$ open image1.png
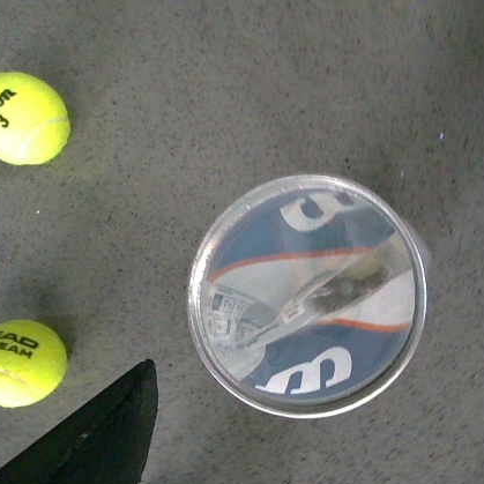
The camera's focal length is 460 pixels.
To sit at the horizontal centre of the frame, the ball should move right.
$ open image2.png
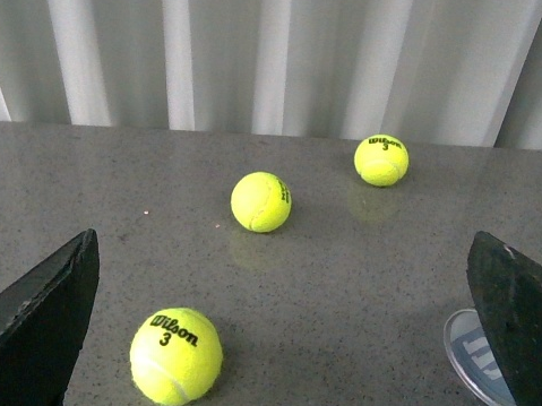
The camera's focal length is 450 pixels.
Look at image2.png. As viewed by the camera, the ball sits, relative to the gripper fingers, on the left.
